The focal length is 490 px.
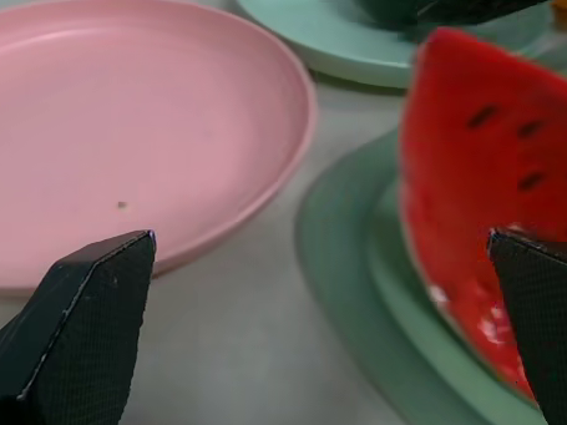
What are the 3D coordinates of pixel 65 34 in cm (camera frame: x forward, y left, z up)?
(26.5, 12.0, 9.8)

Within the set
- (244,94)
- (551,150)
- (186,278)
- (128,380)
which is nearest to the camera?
(128,380)

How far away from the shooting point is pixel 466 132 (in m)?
0.14

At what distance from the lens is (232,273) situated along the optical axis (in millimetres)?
177

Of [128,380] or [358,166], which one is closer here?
[128,380]

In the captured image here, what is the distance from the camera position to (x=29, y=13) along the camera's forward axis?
0.841ft

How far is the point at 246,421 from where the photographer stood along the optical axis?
14.2 cm

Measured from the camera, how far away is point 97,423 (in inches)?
2.87

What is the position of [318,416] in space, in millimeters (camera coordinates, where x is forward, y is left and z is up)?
(144, -10, -60)

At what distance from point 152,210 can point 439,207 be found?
107 mm

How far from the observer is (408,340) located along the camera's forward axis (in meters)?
0.16

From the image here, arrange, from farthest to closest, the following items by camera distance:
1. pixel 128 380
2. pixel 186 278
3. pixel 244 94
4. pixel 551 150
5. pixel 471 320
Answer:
1. pixel 244 94
2. pixel 186 278
3. pixel 471 320
4. pixel 551 150
5. pixel 128 380

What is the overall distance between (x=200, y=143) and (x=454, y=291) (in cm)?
12.6

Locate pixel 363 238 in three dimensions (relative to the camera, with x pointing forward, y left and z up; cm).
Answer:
(18.7, -3.0, -1.0)

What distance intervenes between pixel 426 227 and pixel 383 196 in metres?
0.05

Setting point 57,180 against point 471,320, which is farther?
point 57,180

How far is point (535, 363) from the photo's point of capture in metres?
0.09

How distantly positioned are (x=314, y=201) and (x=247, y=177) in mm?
29

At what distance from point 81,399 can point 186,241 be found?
4.42 inches

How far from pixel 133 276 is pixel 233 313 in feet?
0.26

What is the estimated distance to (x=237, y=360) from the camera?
0.508 ft

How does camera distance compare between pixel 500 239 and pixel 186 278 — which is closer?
pixel 500 239

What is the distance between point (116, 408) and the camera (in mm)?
80
